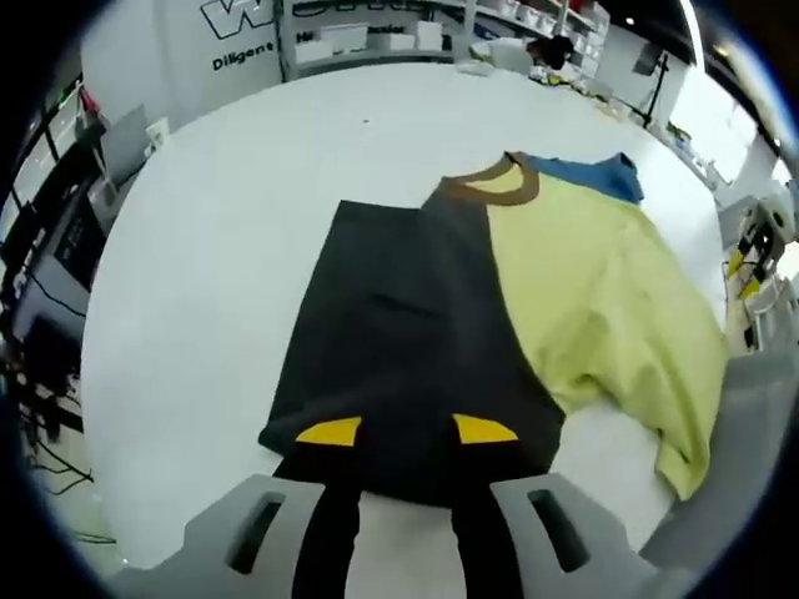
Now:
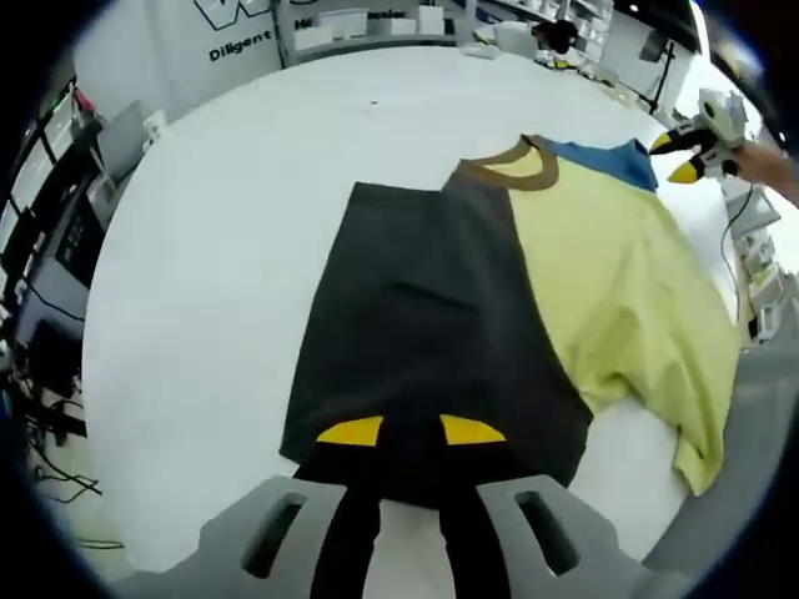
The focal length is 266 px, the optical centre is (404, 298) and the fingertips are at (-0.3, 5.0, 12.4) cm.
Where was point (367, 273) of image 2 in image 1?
[348, 285]
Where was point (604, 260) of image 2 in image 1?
[580, 270]
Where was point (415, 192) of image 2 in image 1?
[396, 210]
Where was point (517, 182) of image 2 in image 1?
[496, 198]
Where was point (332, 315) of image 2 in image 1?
[316, 323]
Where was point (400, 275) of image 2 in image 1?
[379, 287]
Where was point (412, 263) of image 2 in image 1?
[391, 277]
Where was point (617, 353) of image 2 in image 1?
[587, 356]
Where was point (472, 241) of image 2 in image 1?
[448, 255]
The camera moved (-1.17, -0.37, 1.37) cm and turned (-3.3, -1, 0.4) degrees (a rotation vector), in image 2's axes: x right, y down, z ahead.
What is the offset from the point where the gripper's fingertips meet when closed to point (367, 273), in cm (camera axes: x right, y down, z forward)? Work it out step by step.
In image 1: (348, 285)
Lens distortion: small
With the camera's turn undone = (348, 285) rotated by (3.3, 1, -0.4) degrees = (352, 270)
Parallax in x = 352 - 367 = -15 px
Pixels from centre = 352 - 404 = -52 px
Depth = (focal length * move right - pixels from centre * move ahead) / parallax = (266 * (-1.17) - (-52) * 1.37) / (-15) = (-311.22 - (-71.24)) / (-15) = -239.98 / (-15) = 16.0 cm
Right of the camera = (x - centre x) * depth / focal length = (367 - 404) * 16.0 / 266 = -2.2 cm
Down from the camera = (y - centre y) * depth / focal length = (273 - 298) * 16.0 / 266 = -1.5 cm
From the fingertips = (right, down, depth) - fingertips = (-2.2, -1.5, 16.0) - (-0.3, 5.0, 12.4) = (-1.9, -6.5, 3.6) cm
If I closed now, would that point be between the fingertips? no
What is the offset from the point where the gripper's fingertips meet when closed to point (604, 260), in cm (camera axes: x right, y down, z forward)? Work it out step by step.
In image 1: (580, 270)
Lens distortion: too large to triangulate
Depth ≈ 17.3 cm
Right of the camera ≈ 16.7 cm
Down from the camera ≈ -3.2 cm
From the fingertips = (right, down, depth) - fingertips = (16.7, -3.2, 17.3) - (-0.3, 5.0, 12.4) = (17.0, -8.2, 4.9) cm
If I closed now, would that point be between the fingertips? no
